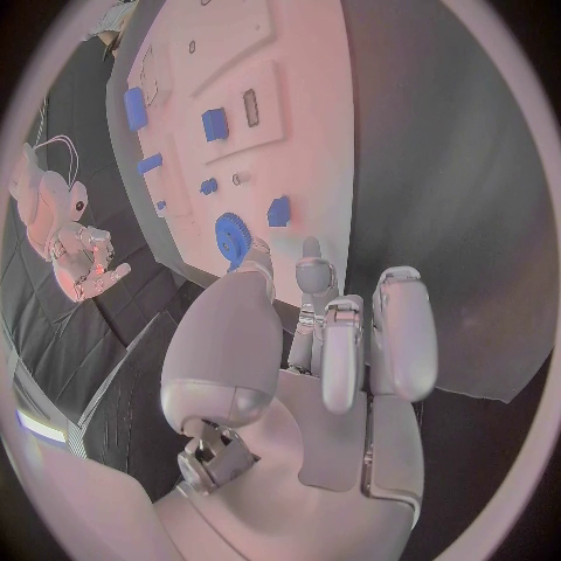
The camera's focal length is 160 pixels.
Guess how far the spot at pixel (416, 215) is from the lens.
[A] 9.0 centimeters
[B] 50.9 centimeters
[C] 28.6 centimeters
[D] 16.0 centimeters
[A]
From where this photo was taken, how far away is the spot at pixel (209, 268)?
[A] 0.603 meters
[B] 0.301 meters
[B]
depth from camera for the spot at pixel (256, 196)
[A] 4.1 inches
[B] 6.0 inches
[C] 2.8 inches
[B]
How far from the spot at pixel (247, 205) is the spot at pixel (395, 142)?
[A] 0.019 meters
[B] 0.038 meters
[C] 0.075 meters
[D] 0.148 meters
[D]
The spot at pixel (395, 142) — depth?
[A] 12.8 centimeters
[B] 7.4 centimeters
[B]
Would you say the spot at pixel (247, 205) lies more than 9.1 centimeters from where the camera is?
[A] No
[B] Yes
[B]
